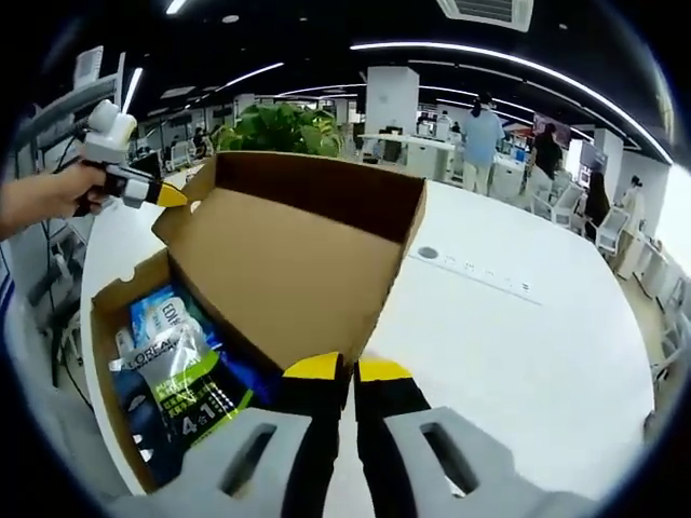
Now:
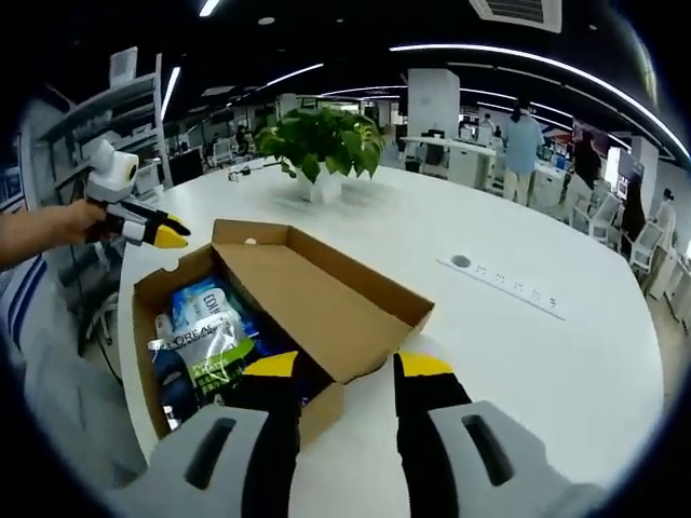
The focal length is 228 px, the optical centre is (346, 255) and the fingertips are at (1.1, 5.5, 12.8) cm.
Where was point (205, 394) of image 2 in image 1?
[173, 418]
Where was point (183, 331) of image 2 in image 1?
[143, 347]
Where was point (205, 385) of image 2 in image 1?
[172, 408]
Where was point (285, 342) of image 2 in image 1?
[249, 352]
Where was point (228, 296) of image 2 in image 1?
[187, 304]
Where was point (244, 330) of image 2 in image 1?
[207, 342]
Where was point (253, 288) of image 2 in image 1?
[211, 294]
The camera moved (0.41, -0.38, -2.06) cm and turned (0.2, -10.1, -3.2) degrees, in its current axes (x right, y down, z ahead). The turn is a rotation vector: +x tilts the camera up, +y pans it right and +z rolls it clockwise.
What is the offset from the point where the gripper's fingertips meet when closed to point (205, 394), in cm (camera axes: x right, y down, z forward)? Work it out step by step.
Match in image 1: (173, 418)
Lens distortion: too large to triangulate
Depth by eye: about 14.0 cm
Right of the camera: about -12.1 cm
Down from the camera: about 12.0 cm
Offset = (right, down, depth) - fingertips = (-12.1, 12.0, 14.0) - (1.1, 5.5, 12.8) = (-13.2, 6.5, 1.2) cm
If I closed now, would that point be between the fingertips? no
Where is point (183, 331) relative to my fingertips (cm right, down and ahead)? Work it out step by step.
Match in image 1: (143, 347)
Lens distortion: too large to triangulate
Depth by eye: about 20.4 cm
Right of the camera: about -19.1 cm
Down from the camera: about 8.9 cm
Offset = (right, down, depth) - fingertips = (-19.1, 8.9, 20.4) - (1.1, 5.5, 12.8) = (-20.2, 3.4, 7.6) cm
If I closed now, would that point be between the fingertips? no
